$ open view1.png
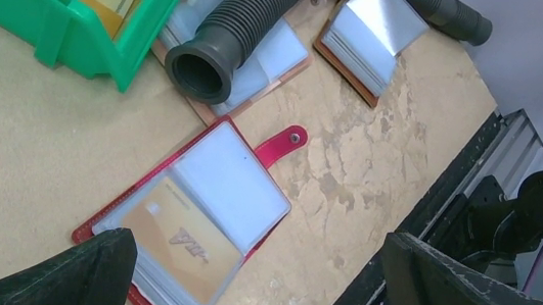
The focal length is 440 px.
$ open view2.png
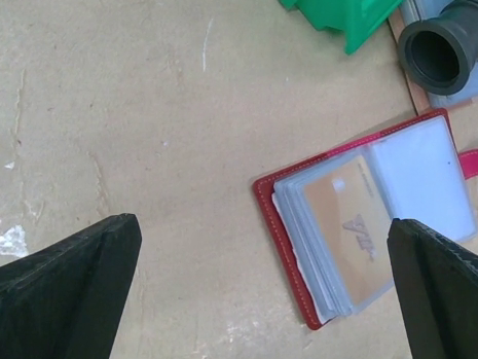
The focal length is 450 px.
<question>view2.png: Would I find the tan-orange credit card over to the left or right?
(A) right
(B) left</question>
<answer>A</answer>
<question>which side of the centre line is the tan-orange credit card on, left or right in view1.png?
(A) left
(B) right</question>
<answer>A</answer>
